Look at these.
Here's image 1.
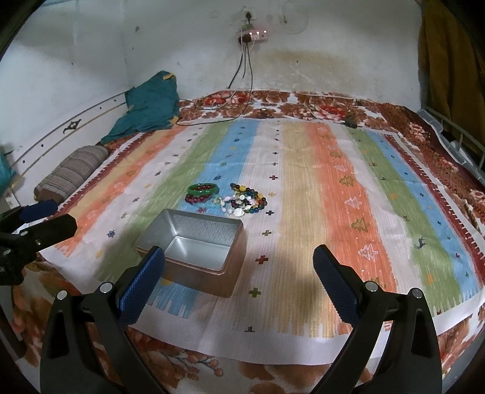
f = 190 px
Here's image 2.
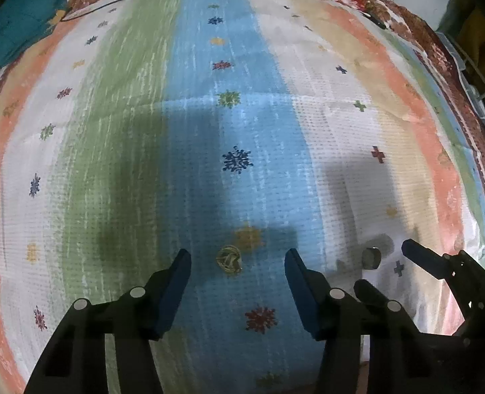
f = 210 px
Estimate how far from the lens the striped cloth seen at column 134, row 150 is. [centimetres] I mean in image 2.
14.4 cm

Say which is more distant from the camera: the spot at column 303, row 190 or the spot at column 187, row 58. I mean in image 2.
the spot at column 187, row 58

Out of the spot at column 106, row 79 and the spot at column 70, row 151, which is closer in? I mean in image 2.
the spot at column 70, row 151

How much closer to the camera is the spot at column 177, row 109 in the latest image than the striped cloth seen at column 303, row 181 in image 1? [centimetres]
26.7 cm

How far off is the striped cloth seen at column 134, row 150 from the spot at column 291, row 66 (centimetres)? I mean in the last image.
18.5 cm

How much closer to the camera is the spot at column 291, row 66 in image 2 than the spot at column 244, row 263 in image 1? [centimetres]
8.1 cm

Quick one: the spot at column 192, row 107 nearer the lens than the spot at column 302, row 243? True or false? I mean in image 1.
false

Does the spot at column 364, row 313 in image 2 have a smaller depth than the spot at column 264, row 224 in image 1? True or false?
true

